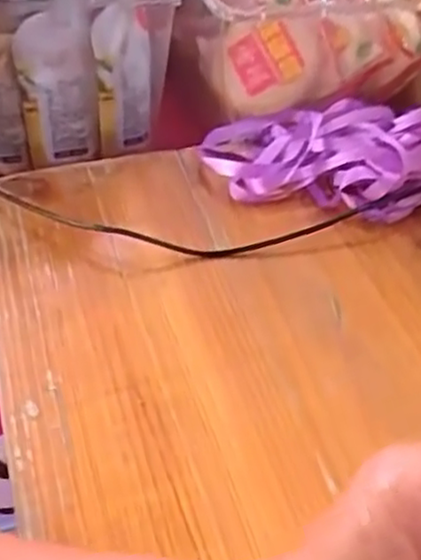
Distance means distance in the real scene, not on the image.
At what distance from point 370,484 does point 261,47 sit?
42.7 centimetres

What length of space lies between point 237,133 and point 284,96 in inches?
2.18

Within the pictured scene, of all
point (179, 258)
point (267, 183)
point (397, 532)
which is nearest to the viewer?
point (397, 532)

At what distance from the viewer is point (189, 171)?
510 mm

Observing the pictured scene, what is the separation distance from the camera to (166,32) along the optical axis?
23.43 inches

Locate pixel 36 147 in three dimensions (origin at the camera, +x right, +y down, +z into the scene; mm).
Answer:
(-132, -101, 548)

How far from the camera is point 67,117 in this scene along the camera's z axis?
548 millimetres

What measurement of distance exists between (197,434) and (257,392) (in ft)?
0.137

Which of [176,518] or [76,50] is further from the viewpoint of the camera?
[76,50]

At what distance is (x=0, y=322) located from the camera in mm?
404

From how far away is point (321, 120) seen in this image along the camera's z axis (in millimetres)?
507

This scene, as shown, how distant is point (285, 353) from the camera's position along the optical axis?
0.384 meters

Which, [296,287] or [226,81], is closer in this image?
[296,287]

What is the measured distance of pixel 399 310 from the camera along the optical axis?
0.412 m

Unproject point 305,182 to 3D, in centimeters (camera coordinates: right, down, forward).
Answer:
(6.7, -6.8, 49.5)

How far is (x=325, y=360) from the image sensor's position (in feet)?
1.249

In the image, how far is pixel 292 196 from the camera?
1.619 feet

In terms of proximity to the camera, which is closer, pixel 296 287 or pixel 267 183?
pixel 296 287

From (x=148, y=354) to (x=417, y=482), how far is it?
203 mm

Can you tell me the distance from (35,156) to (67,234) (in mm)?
131

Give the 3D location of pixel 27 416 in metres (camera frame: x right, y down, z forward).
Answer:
(-0.093, 0.069, 0.356)

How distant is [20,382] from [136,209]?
169 millimetres

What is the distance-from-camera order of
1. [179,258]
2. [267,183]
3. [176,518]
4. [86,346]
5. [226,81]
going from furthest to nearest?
[226,81], [267,183], [179,258], [86,346], [176,518]
